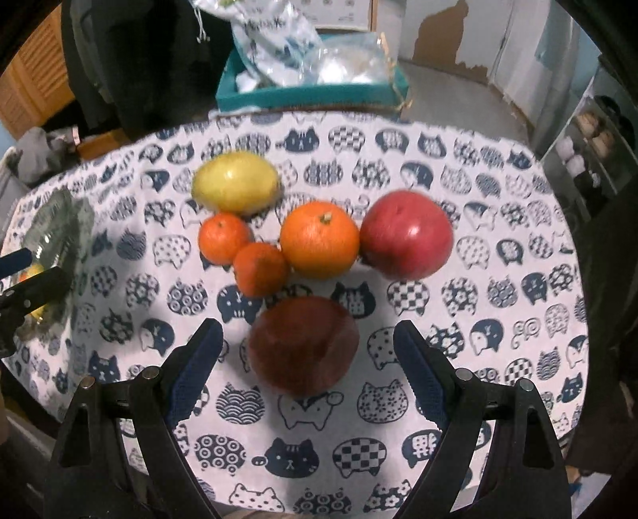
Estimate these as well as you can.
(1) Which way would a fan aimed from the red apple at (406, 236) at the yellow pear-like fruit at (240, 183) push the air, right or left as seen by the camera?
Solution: Left
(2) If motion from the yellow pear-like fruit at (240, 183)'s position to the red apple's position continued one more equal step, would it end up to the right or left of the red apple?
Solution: Right
